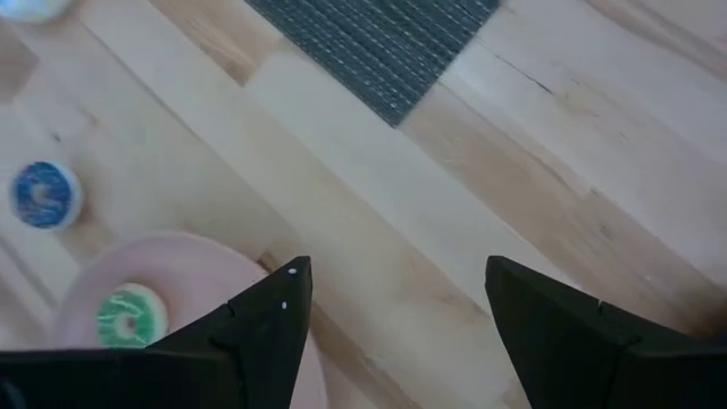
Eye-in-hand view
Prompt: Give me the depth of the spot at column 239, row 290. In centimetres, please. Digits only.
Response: 23.5

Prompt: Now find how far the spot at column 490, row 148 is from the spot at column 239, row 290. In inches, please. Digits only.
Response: 6.9

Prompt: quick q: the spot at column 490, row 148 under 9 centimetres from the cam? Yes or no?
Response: no

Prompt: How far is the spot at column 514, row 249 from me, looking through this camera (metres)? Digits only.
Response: 0.206

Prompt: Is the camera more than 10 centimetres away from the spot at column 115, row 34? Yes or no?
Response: yes

